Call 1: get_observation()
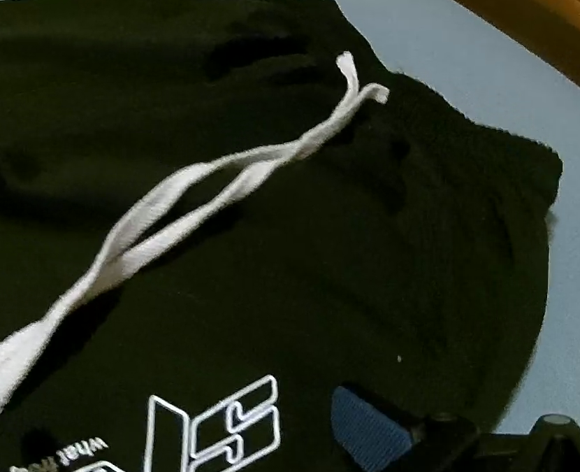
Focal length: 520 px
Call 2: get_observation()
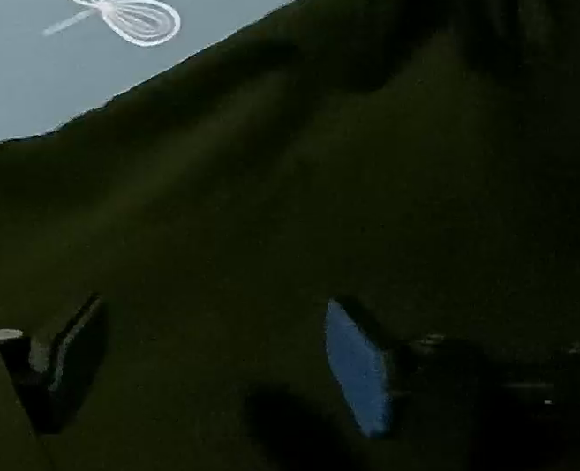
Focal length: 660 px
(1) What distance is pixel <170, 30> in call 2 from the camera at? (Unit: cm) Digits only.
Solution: 32.5
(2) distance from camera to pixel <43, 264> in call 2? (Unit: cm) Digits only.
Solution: 24.8
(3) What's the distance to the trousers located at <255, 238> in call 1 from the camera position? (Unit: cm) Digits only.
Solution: 21.3
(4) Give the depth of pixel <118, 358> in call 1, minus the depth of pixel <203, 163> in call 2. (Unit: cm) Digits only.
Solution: -5.1
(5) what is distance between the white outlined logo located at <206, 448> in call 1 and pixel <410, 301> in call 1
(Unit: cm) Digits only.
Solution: 9.7
